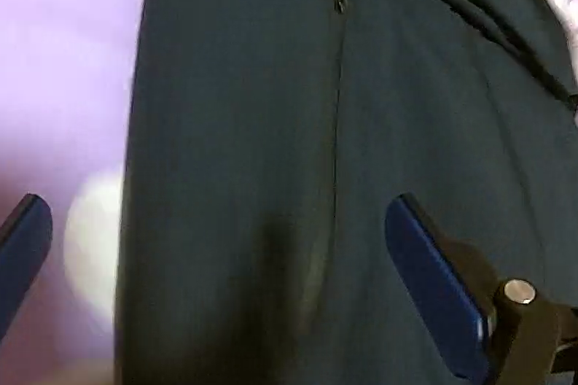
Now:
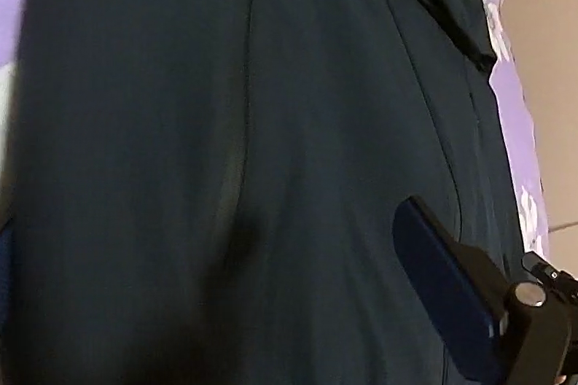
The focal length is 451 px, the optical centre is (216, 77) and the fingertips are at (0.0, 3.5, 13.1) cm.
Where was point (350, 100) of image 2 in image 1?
[436, 169]
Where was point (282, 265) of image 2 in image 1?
[364, 330]
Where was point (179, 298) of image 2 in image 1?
[270, 361]
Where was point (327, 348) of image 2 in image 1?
out of view
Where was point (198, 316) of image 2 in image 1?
[283, 371]
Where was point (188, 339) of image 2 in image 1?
out of view
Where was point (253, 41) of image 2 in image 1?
[341, 127]
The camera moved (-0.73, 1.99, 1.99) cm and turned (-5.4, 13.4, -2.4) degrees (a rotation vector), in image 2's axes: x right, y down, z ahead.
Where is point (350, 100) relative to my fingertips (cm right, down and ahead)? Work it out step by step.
In image 1: (436, 169)
Lens distortion: too large to triangulate
Estimated depth ≈ 23.2 cm
Right of the camera ≈ 7.1 cm
Down from the camera ≈ 1.2 cm
From the fingertips = (right, down, depth) - fingertips = (7.1, 1.2, 23.2) - (0.0, 3.5, 13.1) = (7.1, -2.3, 10.1) cm
Would closing now pinch that exact spot? no
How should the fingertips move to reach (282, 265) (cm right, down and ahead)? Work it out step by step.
In image 1: (364, 330)
Lens distortion: too large to triangulate
Estimated depth ≈ 16.4 cm
Right of the camera ≈ 2.6 cm
Down from the camera ≈ 7.4 cm
From the fingertips = (right, down, depth) - fingertips = (2.6, 7.4, 16.4) - (0.0, 3.5, 13.1) = (2.6, 3.9, 3.3) cm
Would closing now pinch that exact spot? no
